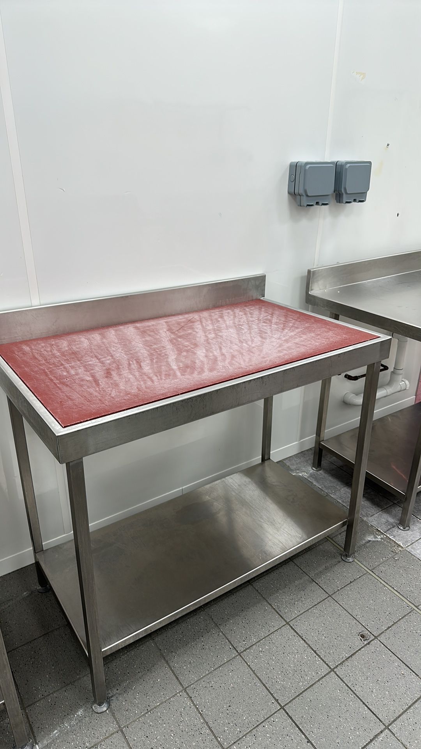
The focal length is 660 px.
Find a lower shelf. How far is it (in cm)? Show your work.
Position in the image: (190, 551)
Endpoints: (61, 604), (324, 496)
Apparent span = √((324 - 61)² + (604 - 496)²) = 284 px
True span ≈ 95.4 cm
Depth = focal length · true span / apparent span = 660 · 95.4 / 284 = 221.7 cm
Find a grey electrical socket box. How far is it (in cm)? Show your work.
Position in the image: (312, 182)
Endpoints: (287, 184), (334, 179)
Apparent span = √((334 - 287)² + (184 - 179)²) = 47 px
True span ≈ 16.7 cm
Depth = focal length · true span / apparent span = 660 · 16.7 / 47 = 234.5 cm
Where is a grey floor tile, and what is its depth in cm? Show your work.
Position in the image: (138, 682)
Endpoints: (117, 720), (156, 648)
Apparent span = √((156 - 117)² + (720 - 648)²) = 82 px
True span ≈ 24.0 cm
Depth = focal length · true span / apparent span = 660 · 24.0 / 82 = 193.2 cm
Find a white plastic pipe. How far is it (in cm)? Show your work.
Position in the image: (392, 380)
Endpoints: (359, 405), (407, 338)
Apparent span = √((407 - 359)² + (405 - 338)²) = 82 px
True span ≈ 37.7 cm
Depth = focal length · true span / apparent span = 660 · 37.7 / 82 = 303.4 cm
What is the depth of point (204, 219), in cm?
225.0
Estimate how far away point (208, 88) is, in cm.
210.6
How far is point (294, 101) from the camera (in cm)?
230.0
